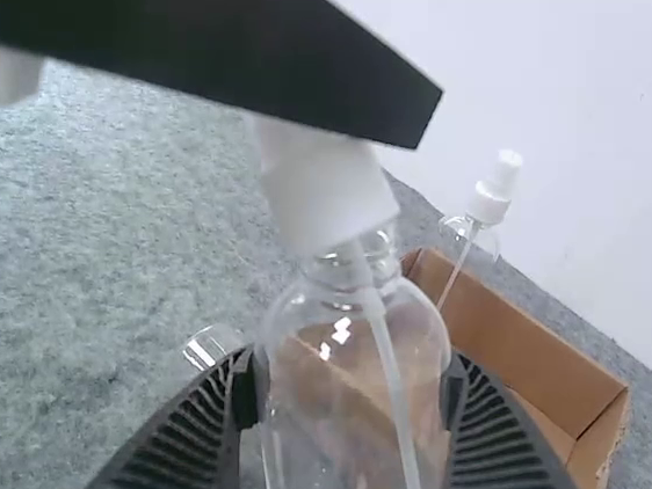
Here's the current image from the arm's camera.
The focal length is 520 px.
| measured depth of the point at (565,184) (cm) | 45 |
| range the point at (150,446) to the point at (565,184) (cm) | 45 |
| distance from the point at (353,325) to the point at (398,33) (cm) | 50 |
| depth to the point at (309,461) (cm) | 12 |
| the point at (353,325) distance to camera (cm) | 11 |
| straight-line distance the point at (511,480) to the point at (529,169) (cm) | 44 |
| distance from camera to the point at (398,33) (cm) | 55 |
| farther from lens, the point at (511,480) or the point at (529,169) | point at (529,169) |
